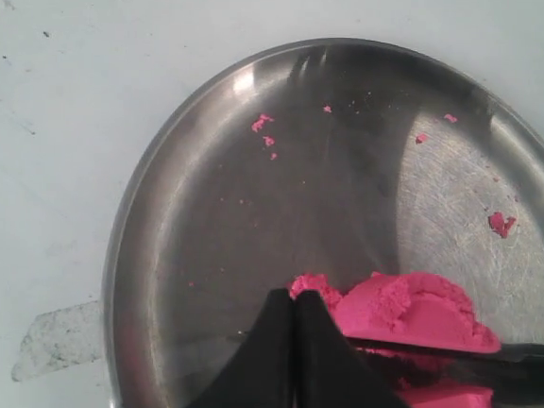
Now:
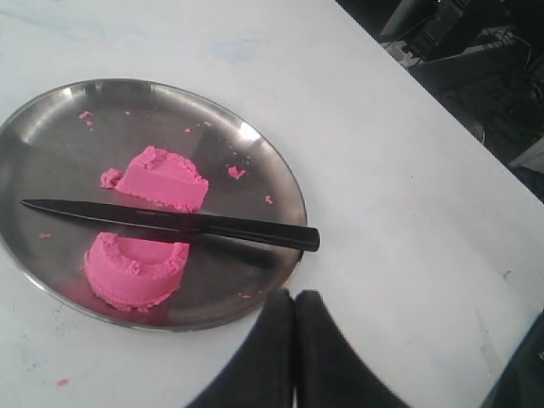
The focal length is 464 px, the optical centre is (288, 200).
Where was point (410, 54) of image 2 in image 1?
out of view
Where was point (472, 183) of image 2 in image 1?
out of view
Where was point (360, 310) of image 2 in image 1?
out of view
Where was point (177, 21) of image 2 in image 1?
out of view
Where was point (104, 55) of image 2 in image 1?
out of view
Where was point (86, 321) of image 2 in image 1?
out of view
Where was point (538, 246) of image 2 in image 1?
out of view
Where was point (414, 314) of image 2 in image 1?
out of view
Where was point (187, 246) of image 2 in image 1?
out of view
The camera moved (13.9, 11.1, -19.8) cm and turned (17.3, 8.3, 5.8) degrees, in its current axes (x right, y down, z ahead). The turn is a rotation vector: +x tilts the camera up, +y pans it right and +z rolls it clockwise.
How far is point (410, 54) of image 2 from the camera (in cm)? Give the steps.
In image 1: out of view, so can't triangulate
Depth by eye ≈ 298.1 cm
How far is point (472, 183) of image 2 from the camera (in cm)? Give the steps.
In image 1: out of view, so can't triangulate
Depth by eye ≈ 66.4 cm
